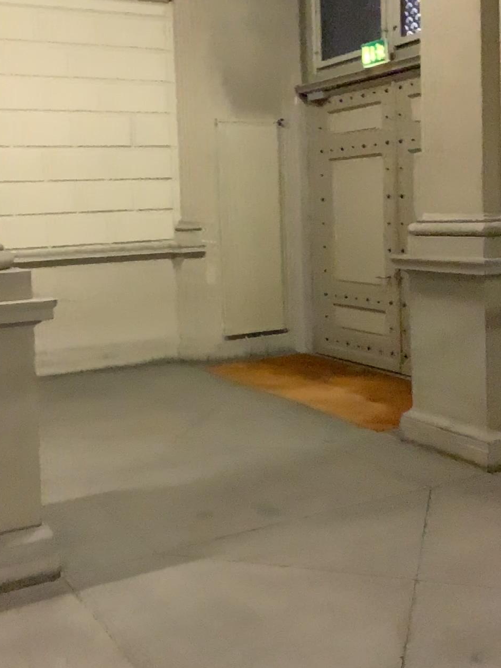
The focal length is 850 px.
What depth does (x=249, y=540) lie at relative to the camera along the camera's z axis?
4.35 m

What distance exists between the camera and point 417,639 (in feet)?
11.2

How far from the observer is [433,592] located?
12.4 ft

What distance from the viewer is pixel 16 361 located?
3888 millimetres

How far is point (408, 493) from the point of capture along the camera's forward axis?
498 centimetres

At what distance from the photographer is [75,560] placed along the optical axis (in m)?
4.15

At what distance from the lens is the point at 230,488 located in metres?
5.07

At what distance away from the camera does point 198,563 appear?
4094 millimetres
